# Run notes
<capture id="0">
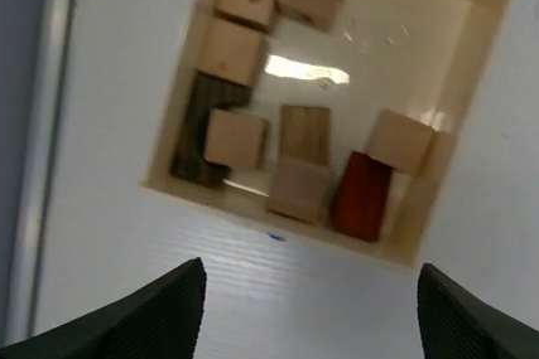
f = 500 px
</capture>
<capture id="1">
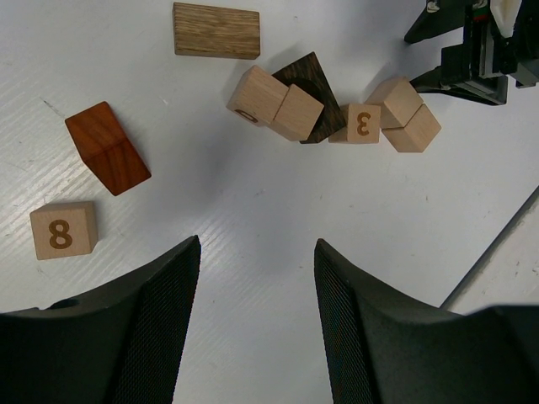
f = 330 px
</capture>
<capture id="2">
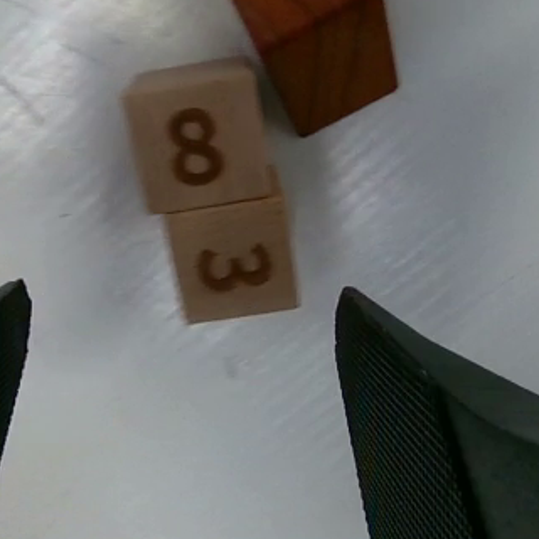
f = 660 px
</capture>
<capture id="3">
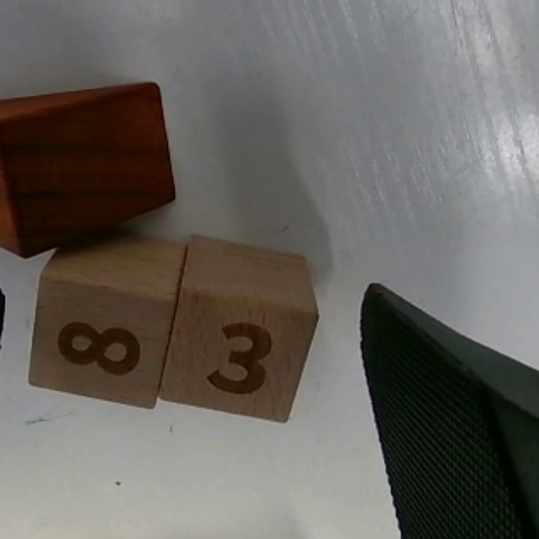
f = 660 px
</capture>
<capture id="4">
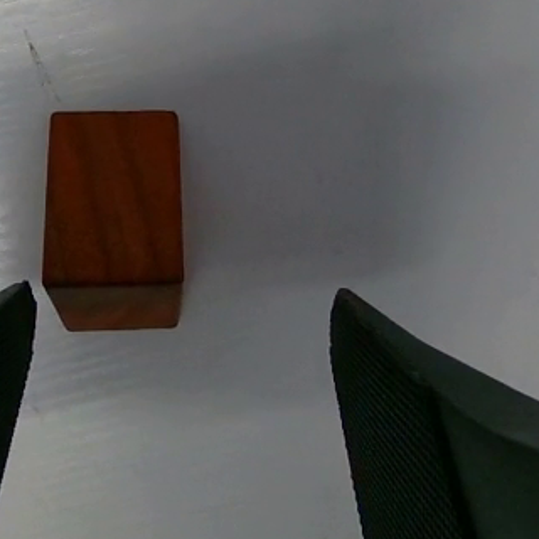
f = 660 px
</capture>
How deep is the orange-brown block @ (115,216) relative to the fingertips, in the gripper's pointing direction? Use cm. 1.0
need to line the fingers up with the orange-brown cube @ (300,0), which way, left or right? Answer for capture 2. right
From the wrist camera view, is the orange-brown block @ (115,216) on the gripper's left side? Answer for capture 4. yes
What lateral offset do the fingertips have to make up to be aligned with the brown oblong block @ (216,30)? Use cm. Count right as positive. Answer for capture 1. -3.1
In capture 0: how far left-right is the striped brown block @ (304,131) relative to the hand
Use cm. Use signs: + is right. -1.0
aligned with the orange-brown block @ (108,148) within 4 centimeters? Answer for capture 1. no
